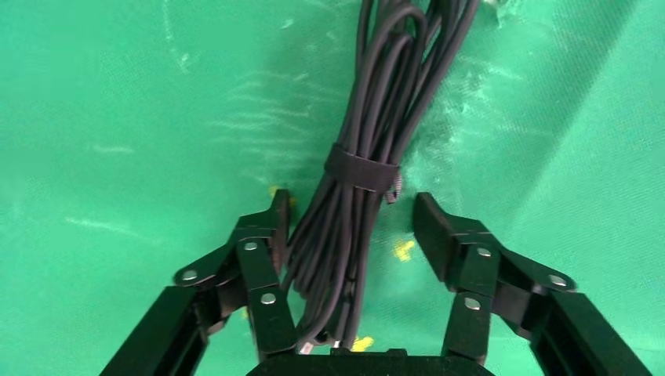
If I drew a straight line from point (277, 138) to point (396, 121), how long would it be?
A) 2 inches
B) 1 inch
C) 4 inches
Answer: A
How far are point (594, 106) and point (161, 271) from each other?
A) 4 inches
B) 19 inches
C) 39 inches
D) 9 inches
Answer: D
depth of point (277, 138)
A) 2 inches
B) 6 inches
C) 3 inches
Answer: B
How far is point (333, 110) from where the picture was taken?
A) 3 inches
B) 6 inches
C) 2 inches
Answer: B
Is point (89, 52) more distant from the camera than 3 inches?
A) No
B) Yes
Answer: B
